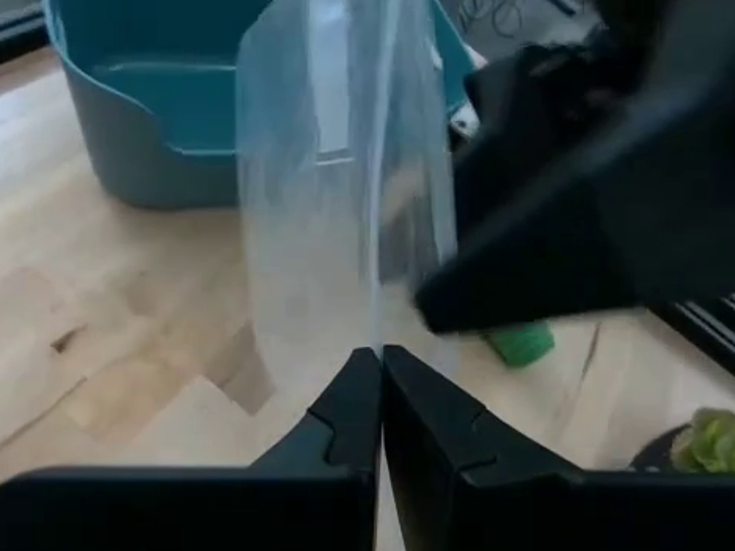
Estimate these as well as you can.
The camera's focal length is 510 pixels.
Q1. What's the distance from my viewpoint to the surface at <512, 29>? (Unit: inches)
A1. Approx. 98.4 in

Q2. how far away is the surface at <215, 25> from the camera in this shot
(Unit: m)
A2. Approx. 0.425 m

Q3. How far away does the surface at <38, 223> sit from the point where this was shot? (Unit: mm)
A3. Approx. 324 mm

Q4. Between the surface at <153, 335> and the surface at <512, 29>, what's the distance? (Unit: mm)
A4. Approx. 2638 mm

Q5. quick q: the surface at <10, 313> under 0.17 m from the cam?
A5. No

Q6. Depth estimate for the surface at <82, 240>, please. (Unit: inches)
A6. Approx. 13.0 in

